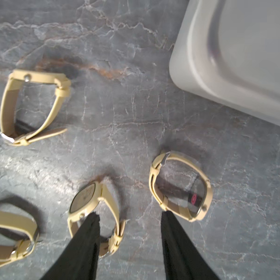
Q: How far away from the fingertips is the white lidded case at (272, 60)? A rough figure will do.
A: Around 11 centimetres to the white lidded case at (272, 60).
